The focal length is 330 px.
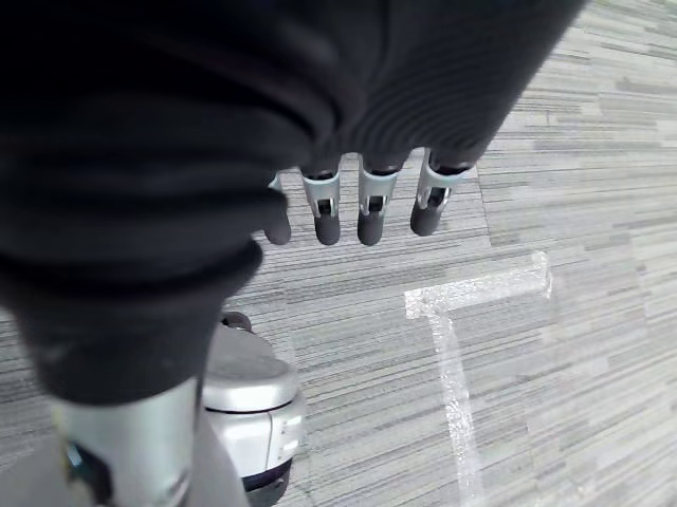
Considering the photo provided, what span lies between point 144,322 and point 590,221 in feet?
3.238

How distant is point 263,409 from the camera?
0.877 ft

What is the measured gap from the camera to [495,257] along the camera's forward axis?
68.8 centimetres

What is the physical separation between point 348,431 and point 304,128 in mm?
569

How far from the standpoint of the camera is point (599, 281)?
2.542 ft

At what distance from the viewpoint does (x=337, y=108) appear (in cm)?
6.9

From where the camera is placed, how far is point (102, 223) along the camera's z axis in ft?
0.179

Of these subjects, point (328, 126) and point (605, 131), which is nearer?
point (328, 126)

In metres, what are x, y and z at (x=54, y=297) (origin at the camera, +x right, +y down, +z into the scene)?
(-0.051, 0.005, 0.063)

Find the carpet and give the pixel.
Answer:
[455,317]

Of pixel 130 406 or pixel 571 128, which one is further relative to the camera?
pixel 571 128

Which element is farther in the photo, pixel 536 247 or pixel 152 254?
pixel 536 247

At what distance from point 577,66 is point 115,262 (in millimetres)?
1142

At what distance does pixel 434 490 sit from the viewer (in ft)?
1.923

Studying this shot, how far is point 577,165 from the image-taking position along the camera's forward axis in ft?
2.597

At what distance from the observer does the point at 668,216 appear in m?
0.882

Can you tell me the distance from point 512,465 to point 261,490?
1.959 ft

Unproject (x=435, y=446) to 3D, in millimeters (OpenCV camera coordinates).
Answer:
(200, 315, 597)
